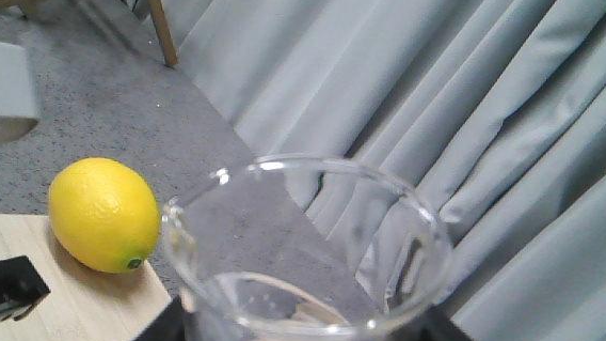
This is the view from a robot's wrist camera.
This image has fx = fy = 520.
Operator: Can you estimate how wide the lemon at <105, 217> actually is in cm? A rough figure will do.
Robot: 8 cm
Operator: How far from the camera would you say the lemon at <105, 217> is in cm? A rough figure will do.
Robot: 32 cm
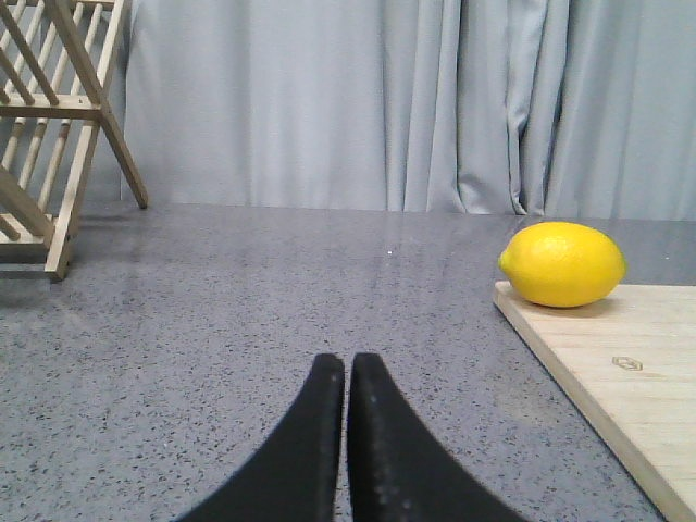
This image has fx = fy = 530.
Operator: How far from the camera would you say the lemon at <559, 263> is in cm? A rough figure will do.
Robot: 38 cm
